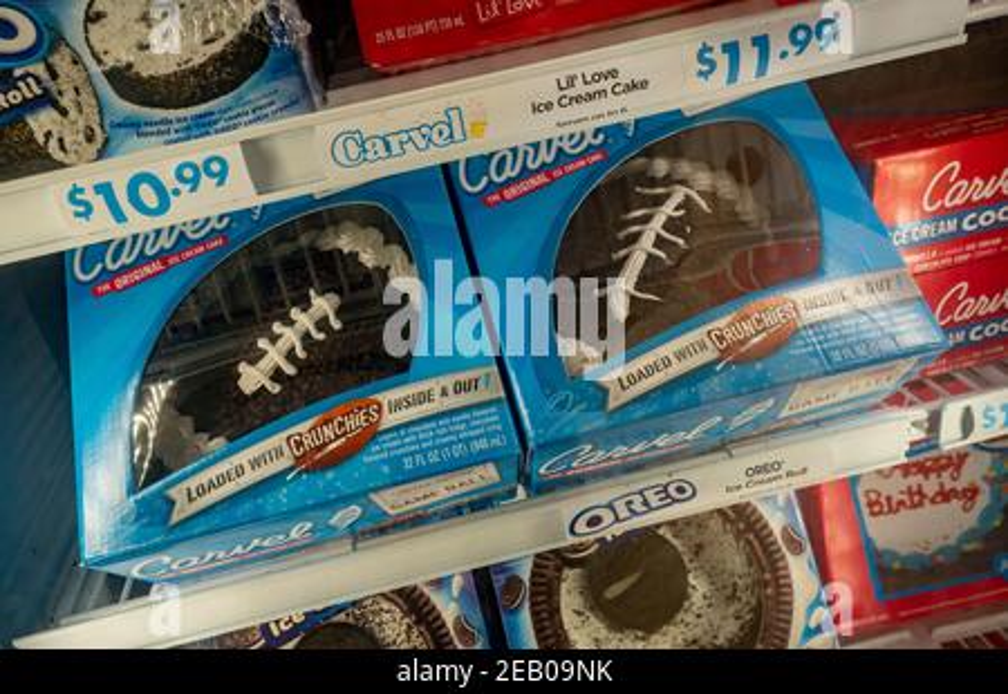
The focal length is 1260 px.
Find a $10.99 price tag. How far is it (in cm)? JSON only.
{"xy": [155, 191], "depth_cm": 62.5}
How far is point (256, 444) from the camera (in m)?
0.677
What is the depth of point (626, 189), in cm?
73.6
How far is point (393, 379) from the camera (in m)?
0.682
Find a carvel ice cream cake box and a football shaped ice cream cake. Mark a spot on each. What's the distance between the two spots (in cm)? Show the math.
Carvel ice cream cake box: at (686, 283), depth ≈ 71.2 cm
Football shaped ice cream cake: at (269, 334), depth ≈ 71.7 cm
Difference in the image plane ≈ 23.9 cm
Depth difference = 71.7 - 71.2 = 0.5 cm
Distance = √(difference in the image plane² + depth difference²) = √(23.9² + 0.5²) = 23.9 cm
